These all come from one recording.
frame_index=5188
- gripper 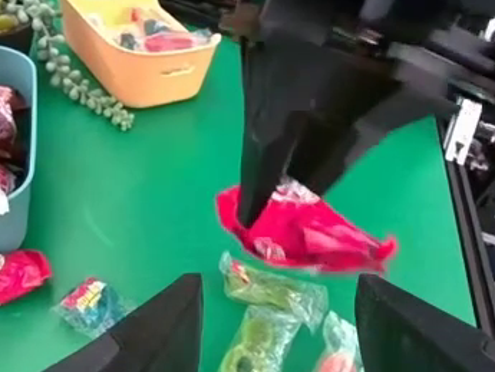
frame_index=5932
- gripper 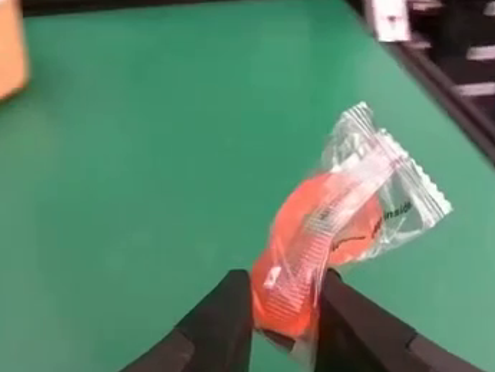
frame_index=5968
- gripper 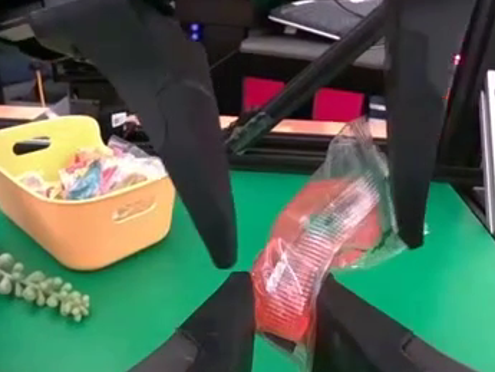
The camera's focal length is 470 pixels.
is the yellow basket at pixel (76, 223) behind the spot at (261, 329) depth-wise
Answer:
yes
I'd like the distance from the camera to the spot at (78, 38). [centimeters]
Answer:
Roughly 11 centimetres from the viewpoint.
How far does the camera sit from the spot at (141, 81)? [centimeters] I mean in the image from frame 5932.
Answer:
Depth: 31 centimetres.
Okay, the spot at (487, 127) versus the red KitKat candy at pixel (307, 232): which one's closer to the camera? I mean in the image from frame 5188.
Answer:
The red KitKat candy at pixel (307, 232) is closer to the camera.
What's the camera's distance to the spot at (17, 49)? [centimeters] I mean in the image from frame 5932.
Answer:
Looks like 28 centimetres.
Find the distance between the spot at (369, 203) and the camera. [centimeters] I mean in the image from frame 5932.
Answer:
Its depth is about 11 centimetres.
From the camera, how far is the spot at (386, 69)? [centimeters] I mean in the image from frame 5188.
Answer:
16 centimetres from the camera.
